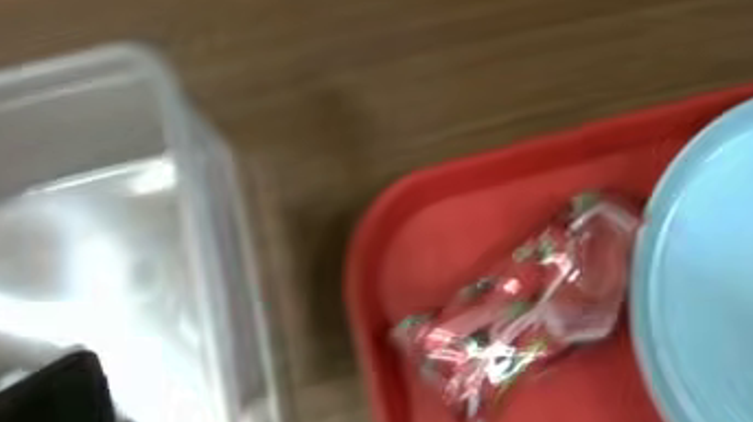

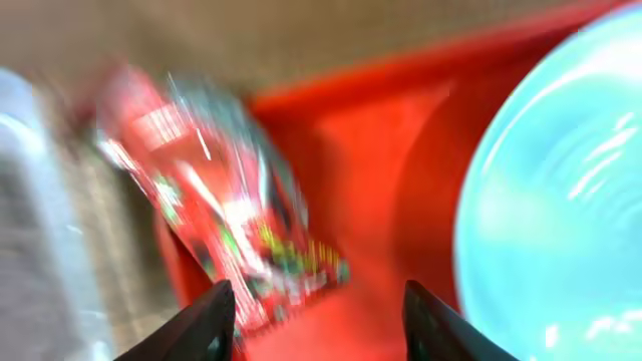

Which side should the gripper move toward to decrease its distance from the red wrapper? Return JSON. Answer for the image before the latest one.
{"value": "right"}
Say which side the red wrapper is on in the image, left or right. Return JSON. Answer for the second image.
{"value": "left"}
